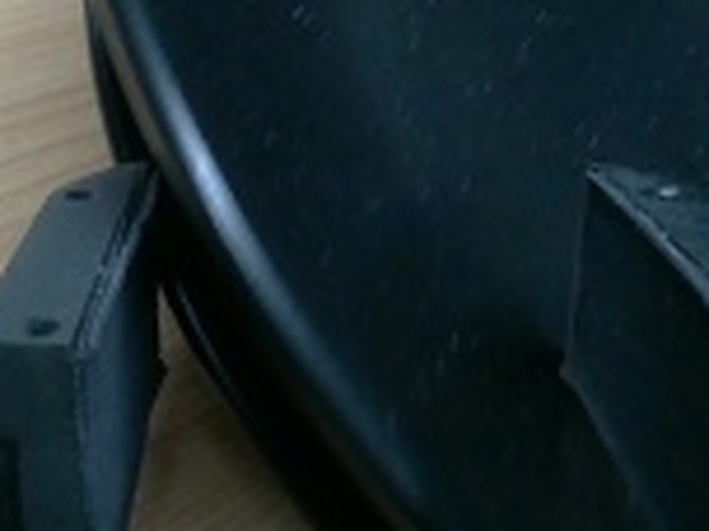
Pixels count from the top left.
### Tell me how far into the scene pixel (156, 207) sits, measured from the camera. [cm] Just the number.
9.1

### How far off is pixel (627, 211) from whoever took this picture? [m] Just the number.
0.092

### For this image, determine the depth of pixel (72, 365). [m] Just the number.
0.069

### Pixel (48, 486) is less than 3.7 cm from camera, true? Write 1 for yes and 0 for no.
0

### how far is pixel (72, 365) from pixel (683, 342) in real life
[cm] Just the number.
4.7

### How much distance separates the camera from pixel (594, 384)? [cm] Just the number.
10.0

